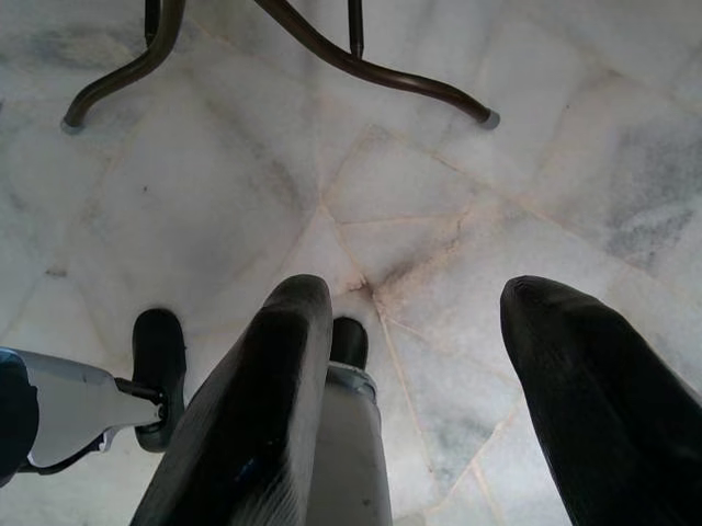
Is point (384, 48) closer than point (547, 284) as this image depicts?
No

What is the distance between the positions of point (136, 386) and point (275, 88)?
18.21 inches

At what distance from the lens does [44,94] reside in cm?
68.3

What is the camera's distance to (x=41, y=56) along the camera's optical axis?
0.687 metres

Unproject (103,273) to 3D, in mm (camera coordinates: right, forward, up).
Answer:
(-378, 659, -22)

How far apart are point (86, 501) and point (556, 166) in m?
0.838

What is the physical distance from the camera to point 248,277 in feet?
2.136

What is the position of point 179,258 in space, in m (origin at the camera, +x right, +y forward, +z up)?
(-0.263, 0.658, 0.001)

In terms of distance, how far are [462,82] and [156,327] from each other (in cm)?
57.8

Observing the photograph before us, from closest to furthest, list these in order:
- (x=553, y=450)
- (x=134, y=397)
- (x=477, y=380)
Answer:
(x=553, y=450) < (x=134, y=397) < (x=477, y=380)

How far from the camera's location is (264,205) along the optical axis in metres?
0.661

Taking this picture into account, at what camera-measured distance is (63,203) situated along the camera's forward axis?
66.9 cm

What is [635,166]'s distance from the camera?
2.142 ft

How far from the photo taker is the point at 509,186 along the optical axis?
2.136 ft

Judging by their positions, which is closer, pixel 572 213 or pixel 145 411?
pixel 145 411

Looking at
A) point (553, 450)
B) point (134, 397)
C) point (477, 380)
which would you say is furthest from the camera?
point (477, 380)

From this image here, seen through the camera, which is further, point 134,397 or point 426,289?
point 426,289

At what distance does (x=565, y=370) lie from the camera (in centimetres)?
7.0

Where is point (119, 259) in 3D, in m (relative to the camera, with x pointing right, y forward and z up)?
(-0.356, 0.660, -0.001)

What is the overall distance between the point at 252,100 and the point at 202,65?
99 millimetres

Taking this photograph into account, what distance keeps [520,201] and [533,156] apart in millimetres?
72

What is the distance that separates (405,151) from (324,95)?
15.2 centimetres

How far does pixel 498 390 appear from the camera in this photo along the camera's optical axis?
62.2 centimetres
